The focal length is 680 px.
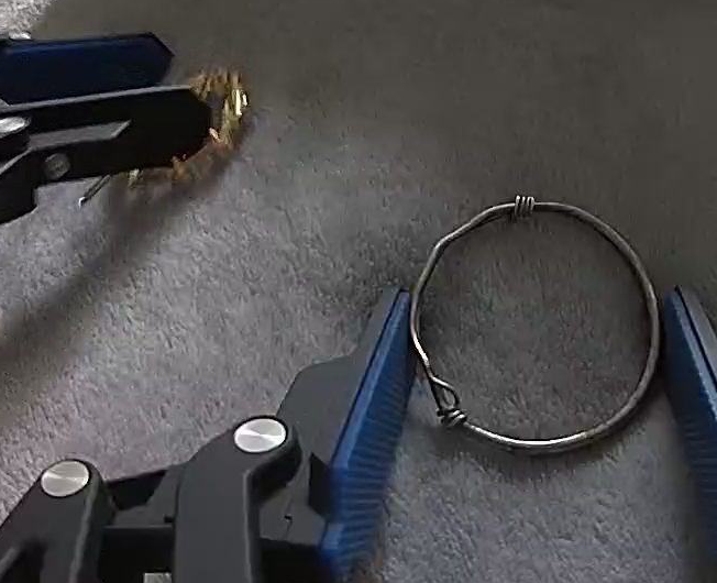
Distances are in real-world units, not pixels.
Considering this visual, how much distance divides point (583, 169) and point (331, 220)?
5.3 cm

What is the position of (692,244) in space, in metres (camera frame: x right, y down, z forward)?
(0.060, -0.007, 0.111)

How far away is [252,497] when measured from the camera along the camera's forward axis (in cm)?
8.0

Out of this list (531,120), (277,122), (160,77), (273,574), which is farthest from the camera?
(160,77)

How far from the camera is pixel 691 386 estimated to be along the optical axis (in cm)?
9.0

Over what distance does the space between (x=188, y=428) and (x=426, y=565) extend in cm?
5.1

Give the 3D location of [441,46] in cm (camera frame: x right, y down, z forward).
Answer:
(1.9, -5.9, 15.7)

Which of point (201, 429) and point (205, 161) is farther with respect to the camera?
point (205, 161)

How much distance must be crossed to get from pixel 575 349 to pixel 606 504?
28mm

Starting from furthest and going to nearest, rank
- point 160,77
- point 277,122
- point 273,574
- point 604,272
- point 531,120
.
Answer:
point 160,77
point 277,122
point 531,120
point 604,272
point 273,574

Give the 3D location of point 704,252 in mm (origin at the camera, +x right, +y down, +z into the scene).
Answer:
(61, -5, 110)

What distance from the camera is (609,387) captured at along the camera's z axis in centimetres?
10.6

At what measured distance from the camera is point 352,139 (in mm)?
151

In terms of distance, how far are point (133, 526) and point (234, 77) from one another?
12.4cm

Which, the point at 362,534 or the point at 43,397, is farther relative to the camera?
the point at 43,397

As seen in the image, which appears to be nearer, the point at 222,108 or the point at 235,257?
the point at 235,257

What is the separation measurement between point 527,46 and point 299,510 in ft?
0.385

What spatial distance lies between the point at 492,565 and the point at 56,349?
10.2cm

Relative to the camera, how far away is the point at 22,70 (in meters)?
0.177

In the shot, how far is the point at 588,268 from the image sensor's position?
117 millimetres

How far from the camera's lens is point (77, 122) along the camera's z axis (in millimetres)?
143

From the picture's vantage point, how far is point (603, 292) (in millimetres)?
114

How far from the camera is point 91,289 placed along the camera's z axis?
0.493 ft
